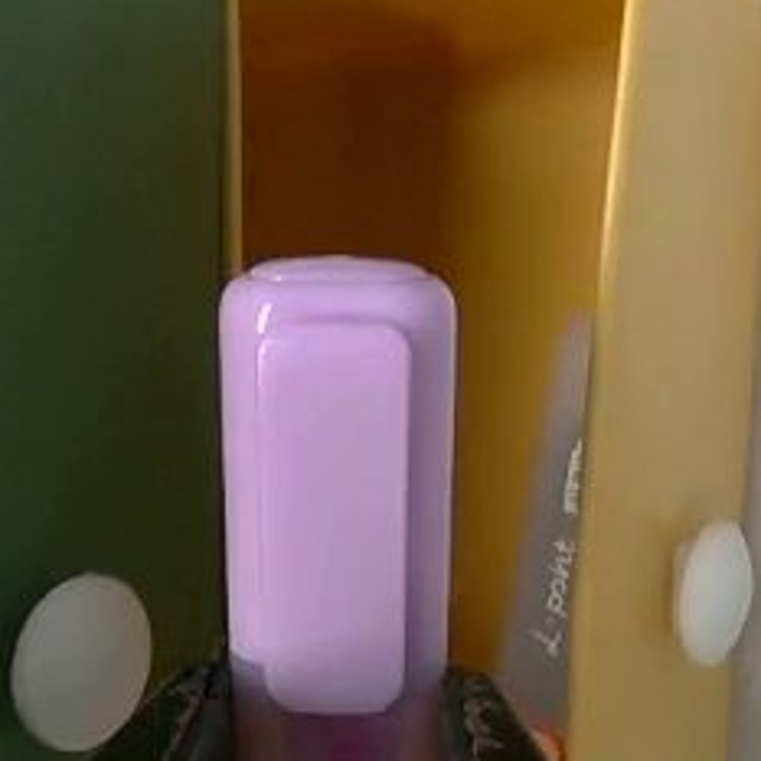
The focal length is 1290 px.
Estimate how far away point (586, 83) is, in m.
0.22
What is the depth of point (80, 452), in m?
0.16
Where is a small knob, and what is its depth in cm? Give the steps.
Pixel: (713, 599)
Edge pixels: (709, 665), (719, 521)
Apparent span = sqrt((719 - 709)^2 + (665 - 521)^2) = 144 px
Actual span ≈ 2.1 cm
Depth = focal length * actual span / apparent span = 1290 * 2.1 / 144 = 18.8 cm
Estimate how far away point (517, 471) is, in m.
0.24
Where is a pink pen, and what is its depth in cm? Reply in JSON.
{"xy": [334, 344], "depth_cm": 12.3}
